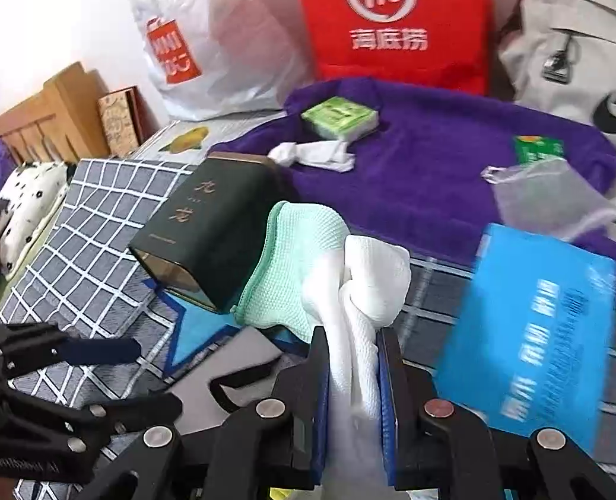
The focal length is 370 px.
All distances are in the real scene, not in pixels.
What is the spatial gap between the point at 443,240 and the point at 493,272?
7.0 centimetres

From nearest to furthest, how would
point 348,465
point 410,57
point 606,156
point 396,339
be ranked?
1. point 348,465
2. point 396,339
3. point 606,156
4. point 410,57

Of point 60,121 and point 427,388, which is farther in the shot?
point 60,121

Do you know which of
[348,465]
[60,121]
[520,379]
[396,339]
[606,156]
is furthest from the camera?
[60,121]

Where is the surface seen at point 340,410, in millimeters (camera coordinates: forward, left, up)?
(94, -8, -45)

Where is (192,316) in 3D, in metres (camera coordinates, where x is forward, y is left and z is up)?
(0.285, 0.095, -0.054)

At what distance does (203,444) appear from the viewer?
0.073 metres

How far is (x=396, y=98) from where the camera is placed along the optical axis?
1.340 feet

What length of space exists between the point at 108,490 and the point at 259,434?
3.6 cm

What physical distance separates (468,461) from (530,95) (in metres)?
0.403

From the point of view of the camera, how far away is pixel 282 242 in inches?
7.23

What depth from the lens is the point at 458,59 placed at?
35.3 cm

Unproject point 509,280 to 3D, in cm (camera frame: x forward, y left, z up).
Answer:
(17.2, -10.6, -1.7)

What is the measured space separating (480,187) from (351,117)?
162mm

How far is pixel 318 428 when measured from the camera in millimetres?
77

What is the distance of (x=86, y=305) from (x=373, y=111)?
1.210 ft

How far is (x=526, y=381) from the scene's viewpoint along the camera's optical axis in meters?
0.134

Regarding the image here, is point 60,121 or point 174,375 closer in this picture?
point 174,375

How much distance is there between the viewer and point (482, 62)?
0.346 meters

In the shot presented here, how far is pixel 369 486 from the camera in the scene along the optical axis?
0.084m

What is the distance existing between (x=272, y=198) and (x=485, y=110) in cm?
25.4

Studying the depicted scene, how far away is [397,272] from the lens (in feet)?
0.432

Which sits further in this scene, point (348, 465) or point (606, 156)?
point (606, 156)
